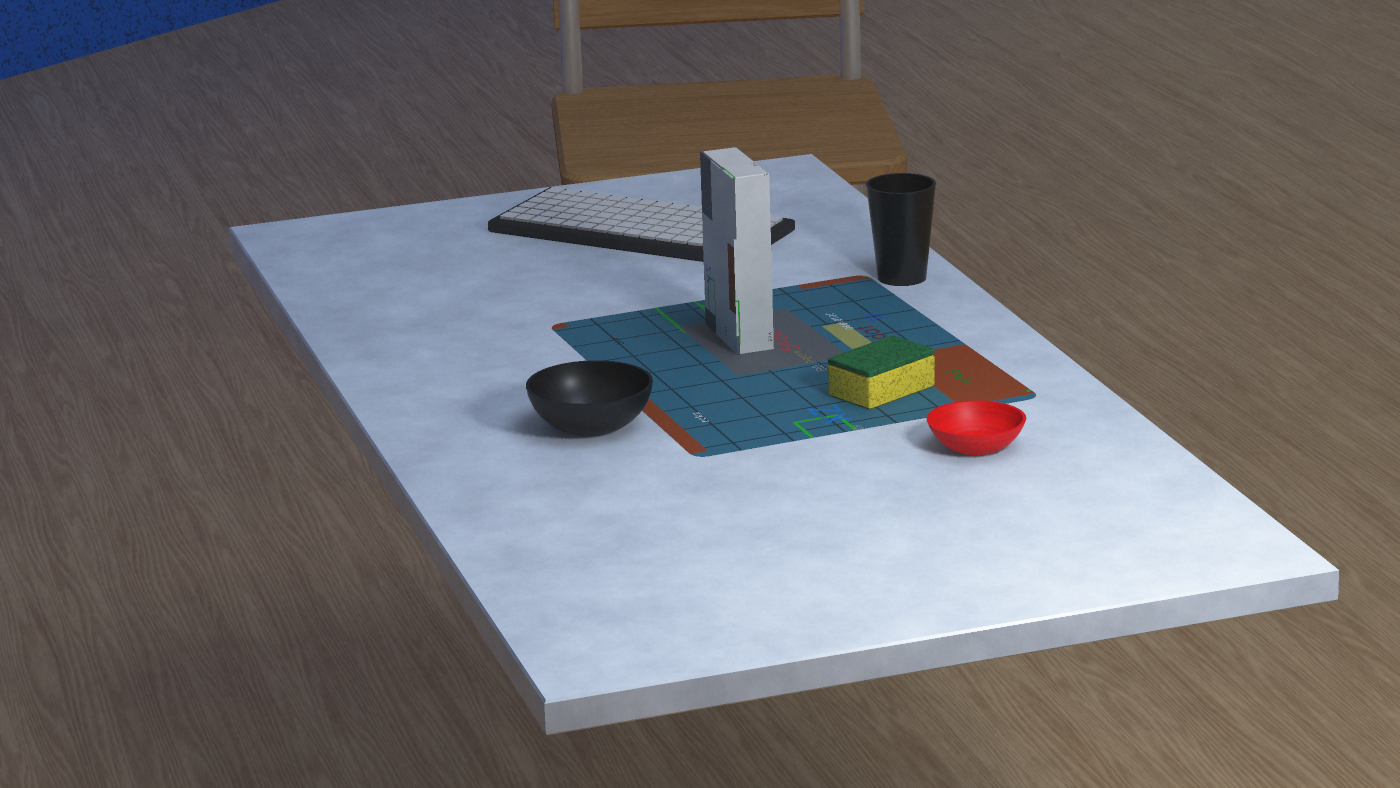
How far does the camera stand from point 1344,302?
526.9 centimetres

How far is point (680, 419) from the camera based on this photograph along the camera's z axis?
323.0 cm

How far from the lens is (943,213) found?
5.74 m

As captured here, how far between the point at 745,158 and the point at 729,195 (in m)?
0.06

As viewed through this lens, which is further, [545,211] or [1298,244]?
[1298,244]

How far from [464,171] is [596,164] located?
5.228 feet

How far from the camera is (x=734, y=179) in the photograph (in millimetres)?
3324

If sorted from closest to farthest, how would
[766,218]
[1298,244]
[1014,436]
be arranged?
[1014,436]
[766,218]
[1298,244]

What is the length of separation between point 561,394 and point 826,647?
22.69 inches

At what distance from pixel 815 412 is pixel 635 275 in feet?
1.45

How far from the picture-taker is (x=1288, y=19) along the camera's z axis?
22.330 feet

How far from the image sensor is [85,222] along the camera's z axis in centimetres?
583.9

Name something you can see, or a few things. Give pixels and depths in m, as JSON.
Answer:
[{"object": "bowl", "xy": [976, 425], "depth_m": 3.168}]

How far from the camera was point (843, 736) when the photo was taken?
396.1 cm

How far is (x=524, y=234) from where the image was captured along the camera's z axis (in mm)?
3747

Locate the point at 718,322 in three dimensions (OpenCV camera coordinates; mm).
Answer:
(18, -69, 3428)

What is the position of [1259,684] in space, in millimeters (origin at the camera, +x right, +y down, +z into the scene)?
(642, 333, 4052)

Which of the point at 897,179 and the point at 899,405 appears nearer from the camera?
the point at 899,405
